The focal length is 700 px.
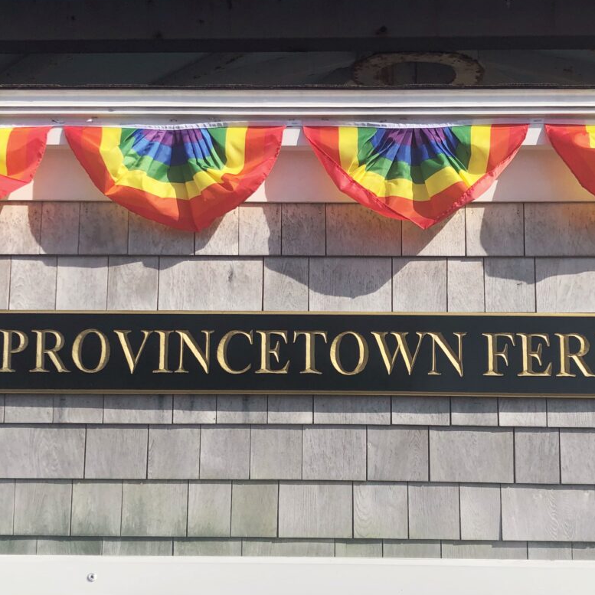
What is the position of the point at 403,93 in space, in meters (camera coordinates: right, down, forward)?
(0.49, -0.95, 3.20)

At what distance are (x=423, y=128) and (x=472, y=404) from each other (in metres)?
1.30

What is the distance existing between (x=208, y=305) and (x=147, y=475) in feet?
2.74

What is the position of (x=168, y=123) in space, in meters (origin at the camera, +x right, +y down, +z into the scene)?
(-0.61, -0.82, 3.30)

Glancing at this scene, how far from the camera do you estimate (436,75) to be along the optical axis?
5.54 metres

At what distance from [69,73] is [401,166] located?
3.97 m

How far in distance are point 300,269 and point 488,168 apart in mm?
988

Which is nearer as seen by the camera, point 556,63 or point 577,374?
point 577,374

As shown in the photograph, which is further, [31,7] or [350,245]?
[31,7]

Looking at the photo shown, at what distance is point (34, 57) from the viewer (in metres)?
5.94

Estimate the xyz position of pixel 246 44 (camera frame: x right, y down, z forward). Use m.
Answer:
(-0.33, -1.65, 4.52)

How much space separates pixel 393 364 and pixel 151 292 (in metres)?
1.20

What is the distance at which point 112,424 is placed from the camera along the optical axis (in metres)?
3.36

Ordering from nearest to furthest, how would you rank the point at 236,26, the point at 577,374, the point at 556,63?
the point at 577,374 → the point at 236,26 → the point at 556,63

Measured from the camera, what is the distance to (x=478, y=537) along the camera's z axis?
10.6 feet

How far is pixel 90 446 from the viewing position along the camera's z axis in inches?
132

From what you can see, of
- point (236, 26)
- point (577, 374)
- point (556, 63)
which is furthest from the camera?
point (556, 63)

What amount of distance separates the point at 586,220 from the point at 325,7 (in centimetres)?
223

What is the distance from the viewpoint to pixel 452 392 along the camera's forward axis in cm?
322

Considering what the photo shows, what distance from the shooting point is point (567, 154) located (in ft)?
10.2

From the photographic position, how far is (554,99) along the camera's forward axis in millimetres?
3144

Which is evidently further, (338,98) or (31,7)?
(31,7)

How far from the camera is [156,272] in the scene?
337 cm
